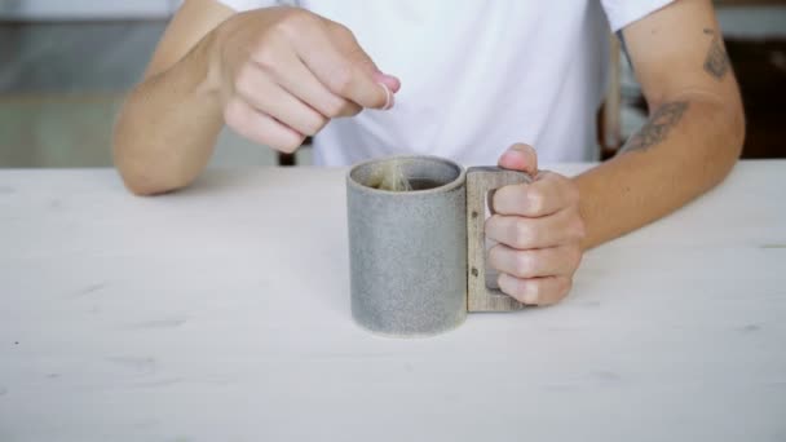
Find the depth of the gray ceramic mug at column 422, row 246. Reply in plain English.
Maybe 40.5 inches.
Compute the real length of the mug rim. Reply in plain English.
About 3.3 inches.
Along the viewing direction, how far away is the mug rim? Reply in plain English.
It's about 40.5 inches away.
